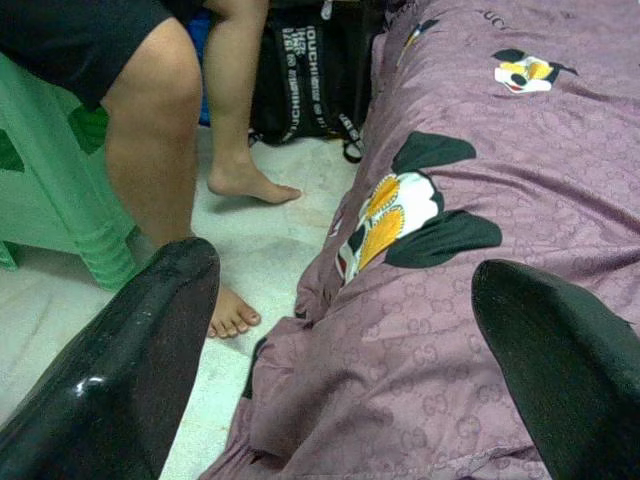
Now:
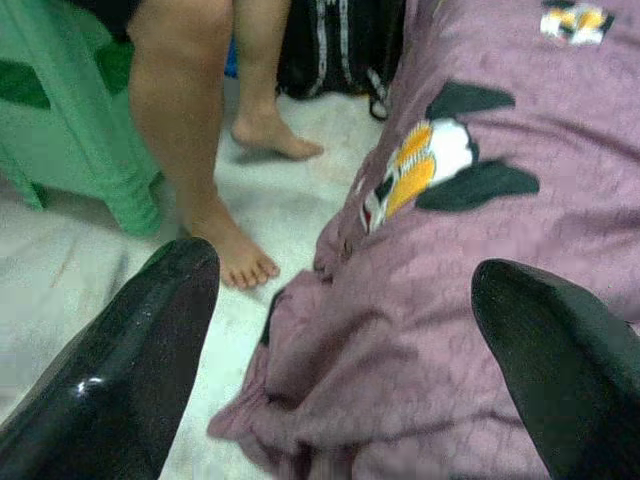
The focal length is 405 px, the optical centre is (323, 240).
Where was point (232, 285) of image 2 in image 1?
[213, 335]
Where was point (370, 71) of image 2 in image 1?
[342, 116]
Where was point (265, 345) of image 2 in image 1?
[248, 399]
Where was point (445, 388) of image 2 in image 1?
[421, 453]
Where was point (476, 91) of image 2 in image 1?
[438, 143]
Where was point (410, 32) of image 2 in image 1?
[377, 78]
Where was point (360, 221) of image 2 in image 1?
[336, 269]
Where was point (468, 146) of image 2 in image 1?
[433, 198]
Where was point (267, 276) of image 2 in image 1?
[248, 325]
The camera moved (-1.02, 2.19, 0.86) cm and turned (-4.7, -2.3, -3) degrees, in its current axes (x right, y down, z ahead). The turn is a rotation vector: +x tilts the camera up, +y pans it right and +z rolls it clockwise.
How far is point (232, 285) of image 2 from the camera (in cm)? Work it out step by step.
In image 1: (213, 335)
Lens distortion: small
With the camera's turn undone = (213, 335) rotated by (4.7, 2.3, 3) degrees = (228, 294)
Shift in y = 294 - 285 = 9 px, too small to triangulate
Depth by eye ≈ 78.0 cm
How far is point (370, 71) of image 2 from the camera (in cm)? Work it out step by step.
In image 1: (342, 116)
Lens distortion: small
With the camera's turn undone = (342, 116) rotated by (4.7, 2.3, 3) degrees = (367, 80)
Shift in y = 80 - 71 = 9 px, too small to triangulate
Depth by eye ≈ 116.0 cm
